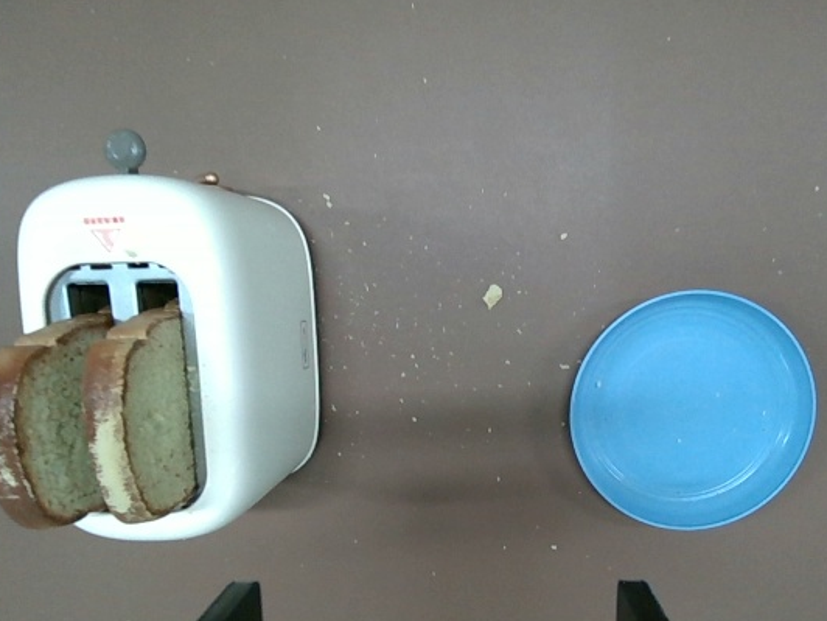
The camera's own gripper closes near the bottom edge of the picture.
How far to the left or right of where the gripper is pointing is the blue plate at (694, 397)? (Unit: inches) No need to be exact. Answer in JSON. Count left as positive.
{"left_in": -7}
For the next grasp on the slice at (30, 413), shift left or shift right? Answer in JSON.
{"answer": "left"}
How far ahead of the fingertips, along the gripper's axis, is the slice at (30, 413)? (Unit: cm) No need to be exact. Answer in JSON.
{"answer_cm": 13}
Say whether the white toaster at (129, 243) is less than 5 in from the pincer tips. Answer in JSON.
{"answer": false}
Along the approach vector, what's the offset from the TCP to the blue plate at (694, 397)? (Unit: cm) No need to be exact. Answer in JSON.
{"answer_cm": 34}
